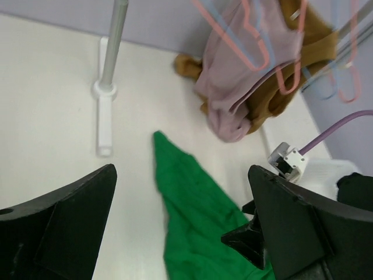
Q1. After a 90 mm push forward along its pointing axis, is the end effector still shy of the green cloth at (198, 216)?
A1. yes

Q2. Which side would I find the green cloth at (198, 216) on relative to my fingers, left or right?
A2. right

